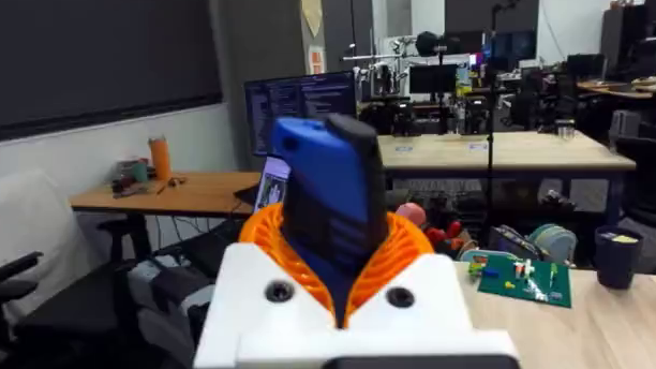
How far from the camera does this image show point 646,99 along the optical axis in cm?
385.6

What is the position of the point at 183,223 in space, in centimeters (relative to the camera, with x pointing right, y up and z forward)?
(-93.8, -25.5, 256.4)

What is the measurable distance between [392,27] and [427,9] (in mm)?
499

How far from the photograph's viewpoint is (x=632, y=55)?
4666 mm

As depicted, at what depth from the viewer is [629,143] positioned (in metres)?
2.147

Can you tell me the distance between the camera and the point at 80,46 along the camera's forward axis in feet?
6.577

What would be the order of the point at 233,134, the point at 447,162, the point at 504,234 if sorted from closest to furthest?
the point at 504,234
the point at 447,162
the point at 233,134

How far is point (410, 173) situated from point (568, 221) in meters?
0.970

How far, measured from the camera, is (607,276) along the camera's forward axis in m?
0.743

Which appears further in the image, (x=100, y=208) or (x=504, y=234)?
(x=100, y=208)

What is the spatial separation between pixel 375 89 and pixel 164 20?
275.0cm

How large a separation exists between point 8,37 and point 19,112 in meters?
0.322

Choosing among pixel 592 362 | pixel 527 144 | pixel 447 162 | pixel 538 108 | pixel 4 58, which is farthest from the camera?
pixel 538 108

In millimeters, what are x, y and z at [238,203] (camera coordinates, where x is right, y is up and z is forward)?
(-375, -79, 1649)

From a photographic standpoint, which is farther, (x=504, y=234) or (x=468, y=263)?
(x=504, y=234)

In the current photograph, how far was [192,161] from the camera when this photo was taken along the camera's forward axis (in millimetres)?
2795

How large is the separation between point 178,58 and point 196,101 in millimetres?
316

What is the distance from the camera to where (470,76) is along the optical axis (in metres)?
4.717

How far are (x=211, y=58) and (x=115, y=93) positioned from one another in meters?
0.963

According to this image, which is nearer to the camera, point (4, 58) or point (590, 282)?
point (590, 282)

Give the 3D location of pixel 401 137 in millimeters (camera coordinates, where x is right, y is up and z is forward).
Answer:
(575, 366, 3062)

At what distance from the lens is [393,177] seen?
2.290 m

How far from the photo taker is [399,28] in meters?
5.376
